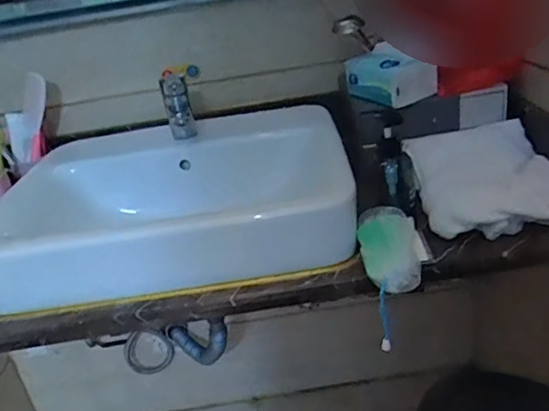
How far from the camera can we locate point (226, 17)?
1087 mm

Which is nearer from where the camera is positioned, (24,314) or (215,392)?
(24,314)

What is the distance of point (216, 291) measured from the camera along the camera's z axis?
2.317 ft

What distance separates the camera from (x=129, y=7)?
3.344 ft

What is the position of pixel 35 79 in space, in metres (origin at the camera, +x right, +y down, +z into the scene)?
(-0.448, -0.237, 1.023)

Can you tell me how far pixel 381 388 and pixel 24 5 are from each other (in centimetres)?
117.2

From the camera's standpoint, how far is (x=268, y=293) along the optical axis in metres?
0.677

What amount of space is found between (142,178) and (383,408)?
2.760 ft

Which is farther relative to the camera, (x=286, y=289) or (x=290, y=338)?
(x=290, y=338)

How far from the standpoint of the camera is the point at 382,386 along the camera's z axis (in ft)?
4.447

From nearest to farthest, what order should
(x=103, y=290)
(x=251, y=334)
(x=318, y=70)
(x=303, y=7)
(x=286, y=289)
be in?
1. (x=286, y=289)
2. (x=103, y=290)
3. (x=303, y=7)
4. (x=318, y=70)
5. (x=251, y=334)

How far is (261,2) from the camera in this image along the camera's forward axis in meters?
1.010

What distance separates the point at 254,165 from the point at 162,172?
0.165 meters

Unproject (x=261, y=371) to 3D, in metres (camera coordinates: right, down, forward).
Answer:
(-0.032, 0.428, 1.374)

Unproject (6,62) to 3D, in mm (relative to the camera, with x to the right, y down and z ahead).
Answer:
(-538, -288, 1098)

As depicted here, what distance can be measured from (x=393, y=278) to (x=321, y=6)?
52.3 centimetres

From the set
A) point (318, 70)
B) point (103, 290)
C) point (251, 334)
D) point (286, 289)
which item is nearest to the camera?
point (286, 289)

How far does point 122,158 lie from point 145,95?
0.174m

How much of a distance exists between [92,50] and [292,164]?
0.475m

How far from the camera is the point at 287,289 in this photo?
681 mm

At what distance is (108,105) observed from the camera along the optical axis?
1.080 meters

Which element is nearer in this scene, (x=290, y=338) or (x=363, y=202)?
(x=363, y=202)

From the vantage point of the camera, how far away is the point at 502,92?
0.861 metres
